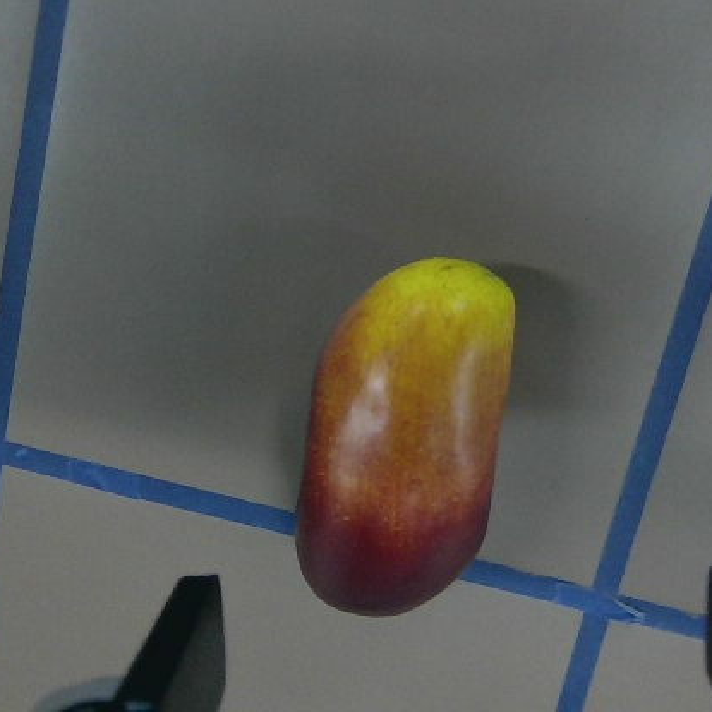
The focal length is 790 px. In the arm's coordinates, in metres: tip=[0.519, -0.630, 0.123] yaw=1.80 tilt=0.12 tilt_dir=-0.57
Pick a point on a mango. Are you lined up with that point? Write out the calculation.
Mango: pixel (414, 369)
Spot straight below the gripper: (461, 448)
Error right in the picture ≈ -0.014 m
Error up in the picture ≈ 0.025 m
Picture right, in the arm's axes = (cos(yaw), sin(yaw)) = (cos(1.80), sin(1.80)) = (-0.227, 0.974)
Picture up, in the arm's axes = (-sin(yaw), cos(yaw)) = (-0.974, -0.227)
Move = error right · picture right + error up · picture up = -0.014 · (-0.227, 0.974) + 0.025 · (-0.974, -0.227) = (-0.021, -0.019) m
Target = tip + move = (0.519, -0.630) + (-0.021, -0.019) = (0.498, -0.649) m
Length of the move = √((-0.021)² + (-0.019)²) = 0.028 m
Lined up (within 0.02 m)? 0.028 ≥ 0.02, so no
